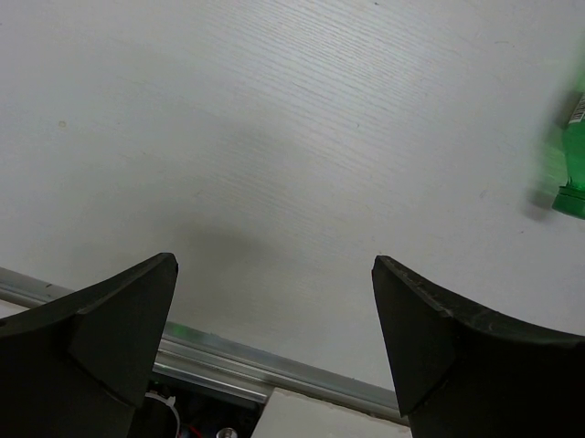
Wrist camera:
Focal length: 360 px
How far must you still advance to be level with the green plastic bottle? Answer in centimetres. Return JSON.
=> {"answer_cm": 10.2}
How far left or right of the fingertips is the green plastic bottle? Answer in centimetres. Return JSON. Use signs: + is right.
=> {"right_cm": 21.9}
